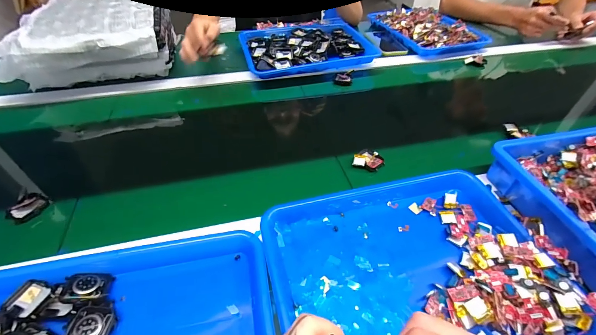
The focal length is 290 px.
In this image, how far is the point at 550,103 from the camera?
1171mm

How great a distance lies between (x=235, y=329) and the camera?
305 mm

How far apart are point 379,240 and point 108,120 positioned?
66.6 cm

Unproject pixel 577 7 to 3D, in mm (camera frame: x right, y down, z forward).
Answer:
(919, -525, 942)

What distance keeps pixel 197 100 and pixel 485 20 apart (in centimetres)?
93.6

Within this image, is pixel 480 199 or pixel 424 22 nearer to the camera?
pixel 480 199

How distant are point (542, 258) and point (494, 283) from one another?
0.07 meters

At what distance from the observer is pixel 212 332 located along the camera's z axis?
0.30m

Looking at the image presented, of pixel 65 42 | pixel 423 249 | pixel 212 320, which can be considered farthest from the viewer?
pixel 65 42

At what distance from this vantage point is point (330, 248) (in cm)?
36.9

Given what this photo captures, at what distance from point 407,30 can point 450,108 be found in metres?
0.66

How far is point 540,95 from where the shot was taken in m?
1.19

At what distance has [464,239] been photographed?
1.229ft

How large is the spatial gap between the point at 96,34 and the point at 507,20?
1.10 metres

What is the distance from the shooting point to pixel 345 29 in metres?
0.83

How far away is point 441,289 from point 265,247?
0.21m

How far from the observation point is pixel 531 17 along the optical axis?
2.670 ft

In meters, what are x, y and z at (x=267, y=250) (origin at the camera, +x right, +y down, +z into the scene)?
(-0.036, 0.100, 0.345)

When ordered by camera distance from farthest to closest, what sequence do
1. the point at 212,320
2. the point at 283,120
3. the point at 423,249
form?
the point at 283,120, the point at 423,249, the point at 212,320

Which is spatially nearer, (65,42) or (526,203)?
(526,203)

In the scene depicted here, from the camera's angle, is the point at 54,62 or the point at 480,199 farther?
the point at 54,62

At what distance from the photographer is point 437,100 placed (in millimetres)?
1373

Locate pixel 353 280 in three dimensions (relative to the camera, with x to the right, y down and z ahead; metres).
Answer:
(0.066, 0.134, 0.340)
